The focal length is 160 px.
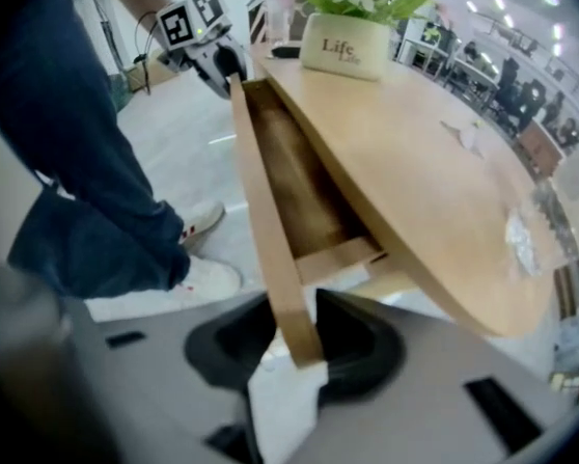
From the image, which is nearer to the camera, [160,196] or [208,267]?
[208,267]

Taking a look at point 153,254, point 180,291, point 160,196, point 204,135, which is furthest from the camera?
point 204,135

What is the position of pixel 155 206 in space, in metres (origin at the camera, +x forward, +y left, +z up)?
(0.378, 0.399, 0.067)

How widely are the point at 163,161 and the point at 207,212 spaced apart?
1.885ft

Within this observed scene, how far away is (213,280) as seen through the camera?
464 mm

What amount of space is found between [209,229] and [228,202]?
13.6 cm

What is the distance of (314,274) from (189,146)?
105.0cm

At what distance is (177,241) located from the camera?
1.547ft

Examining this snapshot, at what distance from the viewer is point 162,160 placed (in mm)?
732

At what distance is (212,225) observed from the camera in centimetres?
56.1

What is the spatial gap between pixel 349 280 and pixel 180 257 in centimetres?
52.9

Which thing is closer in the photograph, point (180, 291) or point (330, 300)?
point (330, 300)

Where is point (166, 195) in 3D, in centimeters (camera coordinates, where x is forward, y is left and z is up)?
(63.7, 60.1, 16.3)

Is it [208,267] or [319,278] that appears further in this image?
[208,267]

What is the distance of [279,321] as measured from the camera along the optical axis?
94mm

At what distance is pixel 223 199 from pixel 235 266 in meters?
0.288

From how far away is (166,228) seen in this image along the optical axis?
41.2 cm

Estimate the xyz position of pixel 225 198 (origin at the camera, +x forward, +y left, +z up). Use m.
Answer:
(0.621, 0.270, 0.136)

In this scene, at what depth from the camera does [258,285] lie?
48.0 cm

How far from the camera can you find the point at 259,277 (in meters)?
0.491

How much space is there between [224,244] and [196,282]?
6.31 inches

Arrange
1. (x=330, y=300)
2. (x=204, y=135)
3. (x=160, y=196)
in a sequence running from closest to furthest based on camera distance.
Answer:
(x=330, y=300) < (x=160, y=196) < (x=204, y=135)

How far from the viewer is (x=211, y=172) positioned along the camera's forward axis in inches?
26.74
